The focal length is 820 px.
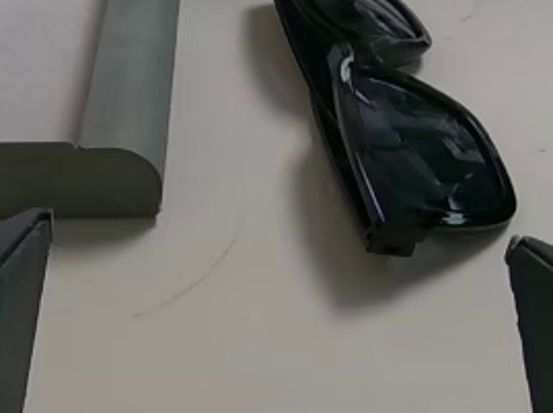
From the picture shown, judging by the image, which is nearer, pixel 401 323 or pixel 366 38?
pixel 401 323

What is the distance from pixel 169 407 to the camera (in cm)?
19.4

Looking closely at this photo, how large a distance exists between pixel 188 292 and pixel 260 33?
0.12 meters

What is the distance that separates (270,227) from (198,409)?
0.06 meters

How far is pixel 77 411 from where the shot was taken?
0.19 metres

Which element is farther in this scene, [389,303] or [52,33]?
[52,33]

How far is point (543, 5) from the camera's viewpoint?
1.025ft

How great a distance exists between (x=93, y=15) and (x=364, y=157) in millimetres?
137

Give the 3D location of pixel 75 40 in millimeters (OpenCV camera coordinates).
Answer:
(-74, -61, 292)

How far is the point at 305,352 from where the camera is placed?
0.21 meters

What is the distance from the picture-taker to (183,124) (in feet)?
0.86

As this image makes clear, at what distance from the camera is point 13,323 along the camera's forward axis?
0.10 metres

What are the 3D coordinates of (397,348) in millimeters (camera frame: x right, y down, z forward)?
(30, 36, 207)

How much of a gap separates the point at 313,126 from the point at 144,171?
6.7 cm

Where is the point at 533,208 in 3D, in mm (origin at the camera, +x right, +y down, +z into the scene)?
(74, 1, 240)

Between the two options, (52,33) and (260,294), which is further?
(52,33)

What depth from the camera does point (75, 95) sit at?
269 millimetres

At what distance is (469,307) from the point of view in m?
0.22

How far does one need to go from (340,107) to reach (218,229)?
0.05 meters

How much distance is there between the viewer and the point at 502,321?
213mm
